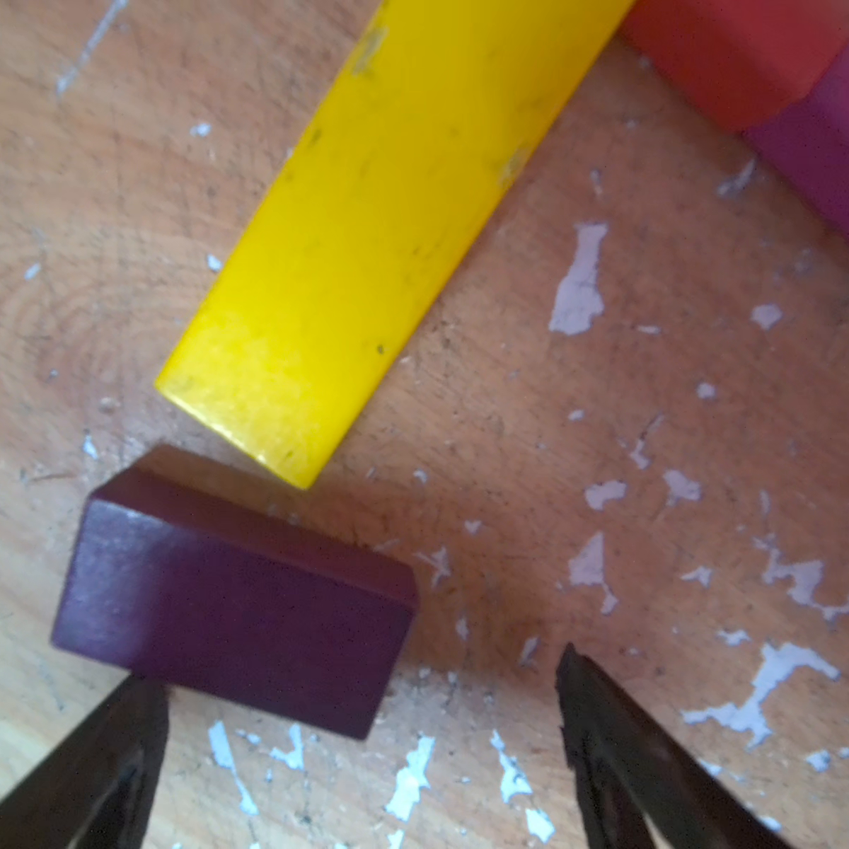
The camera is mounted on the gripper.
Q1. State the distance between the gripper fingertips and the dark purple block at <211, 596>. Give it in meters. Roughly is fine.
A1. 0.04 meters

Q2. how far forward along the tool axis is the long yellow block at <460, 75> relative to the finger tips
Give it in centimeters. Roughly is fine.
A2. 2 centimeters

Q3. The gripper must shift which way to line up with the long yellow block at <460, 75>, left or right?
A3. right

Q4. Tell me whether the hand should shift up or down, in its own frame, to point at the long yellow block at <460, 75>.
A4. up

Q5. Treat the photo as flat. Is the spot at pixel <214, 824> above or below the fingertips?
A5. below

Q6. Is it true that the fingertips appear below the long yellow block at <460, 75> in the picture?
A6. yes

